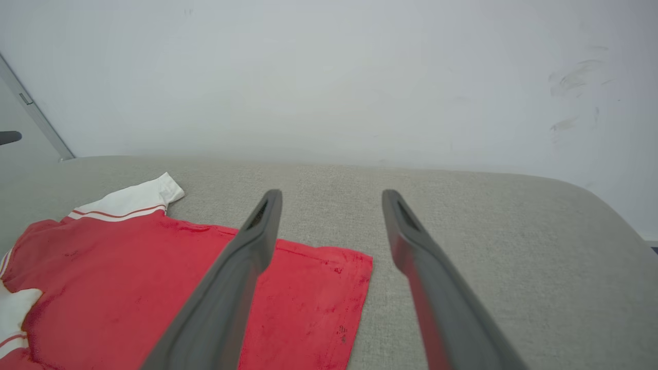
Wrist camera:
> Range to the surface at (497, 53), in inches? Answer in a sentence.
The surface at (497, 53) appears at a camera distance of 17.3 in.
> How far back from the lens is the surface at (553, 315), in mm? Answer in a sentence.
The distance from the camera to the surface at (553, 315) is 216 mm.
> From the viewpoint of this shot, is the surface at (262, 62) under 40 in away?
yes
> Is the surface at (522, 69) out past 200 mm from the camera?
yes
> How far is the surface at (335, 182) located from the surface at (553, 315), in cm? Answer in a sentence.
A string stretched from the surface at (335, 182) to the surface at (553, 315) would measure 29.2 cm.
